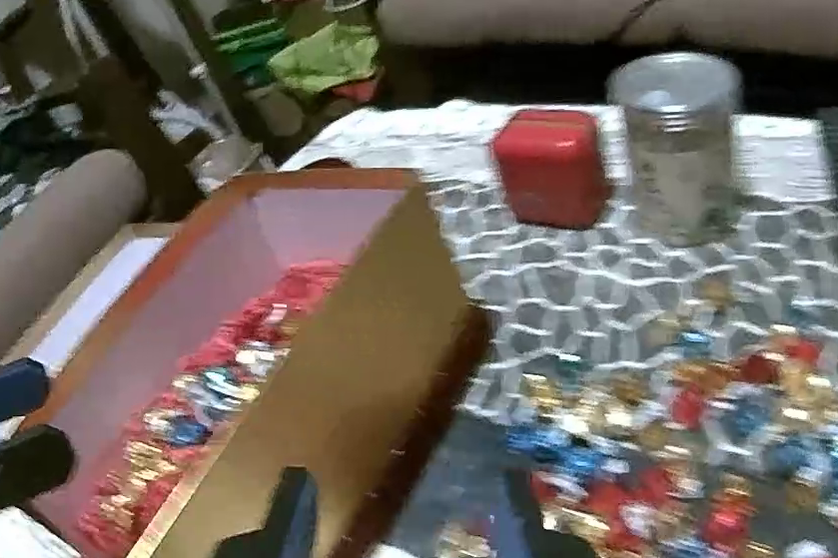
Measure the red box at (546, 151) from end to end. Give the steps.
True span ≈ 9.0 cm
Edges: (537, 108), (562, 227)
Span in pixels = sqrt((562 - 537)^2 + (227 - 108)^2) = 122 px
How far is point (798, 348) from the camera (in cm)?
29.0
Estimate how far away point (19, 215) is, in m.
0.951
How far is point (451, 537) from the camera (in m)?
0.296
